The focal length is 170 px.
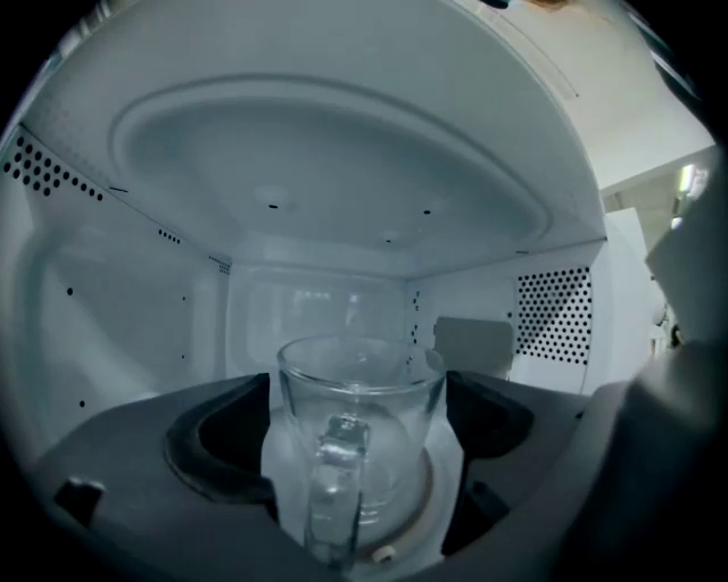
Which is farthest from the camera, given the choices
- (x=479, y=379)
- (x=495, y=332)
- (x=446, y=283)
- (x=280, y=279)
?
(x=280, y=279)

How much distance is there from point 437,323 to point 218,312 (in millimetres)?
300

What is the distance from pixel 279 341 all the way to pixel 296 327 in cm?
3.3

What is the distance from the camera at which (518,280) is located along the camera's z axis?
0.116 meters

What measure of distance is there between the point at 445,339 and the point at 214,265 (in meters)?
0.316

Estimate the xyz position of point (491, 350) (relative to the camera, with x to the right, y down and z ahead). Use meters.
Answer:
(0.120, 0.056, 0.133)

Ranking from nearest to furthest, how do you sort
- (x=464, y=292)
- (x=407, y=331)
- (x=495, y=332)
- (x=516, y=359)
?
(x=516, y=359)
(x=495, y=332)
(x=464, y=292)
(x=407, y=331)

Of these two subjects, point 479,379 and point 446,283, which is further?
point 446,283

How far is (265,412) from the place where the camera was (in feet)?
0.266

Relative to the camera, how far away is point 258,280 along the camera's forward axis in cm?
22.9

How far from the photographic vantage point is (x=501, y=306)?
13.1 centimetres

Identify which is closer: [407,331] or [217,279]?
[217,279]

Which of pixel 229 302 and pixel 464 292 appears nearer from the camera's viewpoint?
pixel 464 292

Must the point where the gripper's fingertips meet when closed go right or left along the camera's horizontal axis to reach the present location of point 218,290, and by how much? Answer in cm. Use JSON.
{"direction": "left", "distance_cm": 20.7}

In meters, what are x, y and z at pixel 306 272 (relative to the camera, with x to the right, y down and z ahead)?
(-0.084, -0.028, 0.248)

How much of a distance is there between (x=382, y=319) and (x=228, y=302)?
0.789ft

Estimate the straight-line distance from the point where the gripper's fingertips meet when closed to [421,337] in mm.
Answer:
160

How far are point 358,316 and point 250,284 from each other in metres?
0.171

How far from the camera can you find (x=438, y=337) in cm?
21.1

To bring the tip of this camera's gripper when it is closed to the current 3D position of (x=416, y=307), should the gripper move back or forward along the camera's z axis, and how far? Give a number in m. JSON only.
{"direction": "forward", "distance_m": 0.155}

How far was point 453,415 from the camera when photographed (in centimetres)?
8.3

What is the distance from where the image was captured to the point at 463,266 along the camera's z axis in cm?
16.8

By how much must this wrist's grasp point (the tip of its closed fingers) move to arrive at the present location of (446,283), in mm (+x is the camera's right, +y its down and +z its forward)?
(99, -63, 97)

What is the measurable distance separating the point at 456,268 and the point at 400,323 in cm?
14.1

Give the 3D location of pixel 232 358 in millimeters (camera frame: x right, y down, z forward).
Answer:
(-191, 99, 207)

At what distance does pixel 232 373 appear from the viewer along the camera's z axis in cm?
20.4

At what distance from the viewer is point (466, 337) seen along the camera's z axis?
165mm
